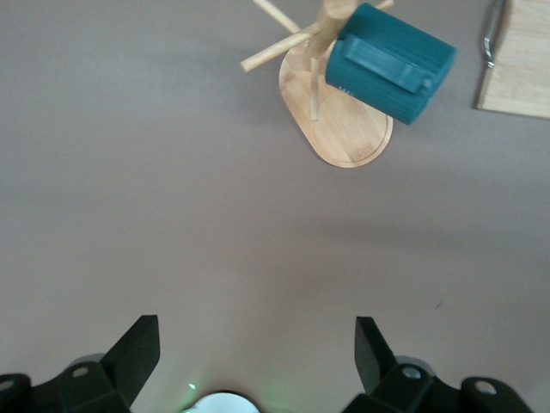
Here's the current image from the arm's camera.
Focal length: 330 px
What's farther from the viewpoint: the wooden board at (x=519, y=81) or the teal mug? wooden board
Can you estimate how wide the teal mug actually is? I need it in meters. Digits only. 0.10
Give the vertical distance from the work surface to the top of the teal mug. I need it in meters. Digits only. 0.27
